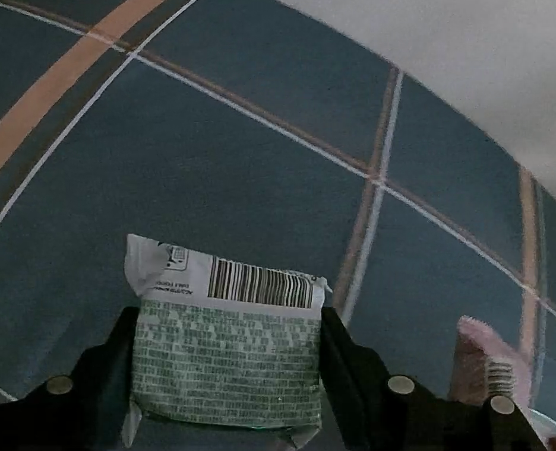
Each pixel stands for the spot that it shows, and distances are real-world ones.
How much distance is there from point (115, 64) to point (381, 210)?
0.696ft

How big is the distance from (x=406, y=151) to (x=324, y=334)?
0.738 feet

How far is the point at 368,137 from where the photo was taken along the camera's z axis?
0.28 m

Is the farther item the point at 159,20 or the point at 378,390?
the point at 159,20

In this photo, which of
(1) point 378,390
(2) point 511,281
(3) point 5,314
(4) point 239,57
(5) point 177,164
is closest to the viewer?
(1) point 378,390

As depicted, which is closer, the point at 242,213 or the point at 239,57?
the point at 242,213

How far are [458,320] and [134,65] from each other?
29.8cm

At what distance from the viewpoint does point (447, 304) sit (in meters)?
0.24

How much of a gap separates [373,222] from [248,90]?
12.7 centimetres

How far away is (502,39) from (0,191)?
42.3 cm

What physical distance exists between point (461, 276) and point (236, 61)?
0.786 ft

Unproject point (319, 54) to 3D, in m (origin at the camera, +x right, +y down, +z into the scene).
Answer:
(0.040, -0.149, 0.296)

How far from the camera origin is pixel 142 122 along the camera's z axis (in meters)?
0.21

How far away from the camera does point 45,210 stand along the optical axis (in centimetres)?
16.7

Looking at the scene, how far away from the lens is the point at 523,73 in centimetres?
28.8

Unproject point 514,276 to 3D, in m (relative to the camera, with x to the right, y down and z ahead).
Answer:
(0.227, 0.047, 0.292)

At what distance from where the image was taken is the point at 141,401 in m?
0.09

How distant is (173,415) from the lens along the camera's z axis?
3.45 inches

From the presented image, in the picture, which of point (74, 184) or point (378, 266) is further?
point (378, 266)

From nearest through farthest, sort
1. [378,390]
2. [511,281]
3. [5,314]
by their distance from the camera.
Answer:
[378,390], [5,314], [511,281]

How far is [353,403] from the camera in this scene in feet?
0.25

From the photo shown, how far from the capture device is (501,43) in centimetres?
27.4

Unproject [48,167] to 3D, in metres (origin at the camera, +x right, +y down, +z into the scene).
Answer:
(-0.129, -0.034, 0.176)
